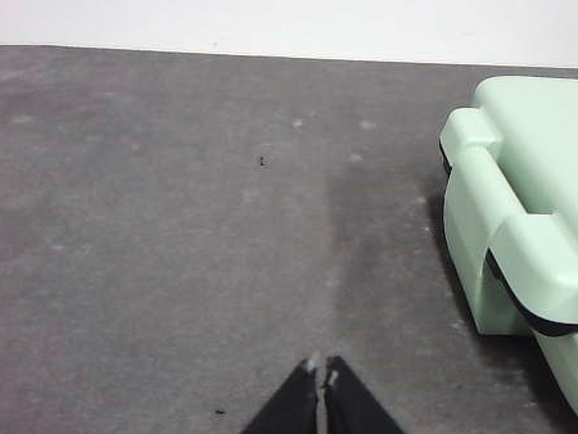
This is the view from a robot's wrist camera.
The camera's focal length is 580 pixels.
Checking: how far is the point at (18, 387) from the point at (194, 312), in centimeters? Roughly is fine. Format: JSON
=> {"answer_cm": 9}
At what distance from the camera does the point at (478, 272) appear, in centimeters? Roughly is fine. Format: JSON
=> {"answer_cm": 28}
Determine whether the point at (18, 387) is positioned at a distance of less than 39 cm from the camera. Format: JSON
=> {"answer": true}
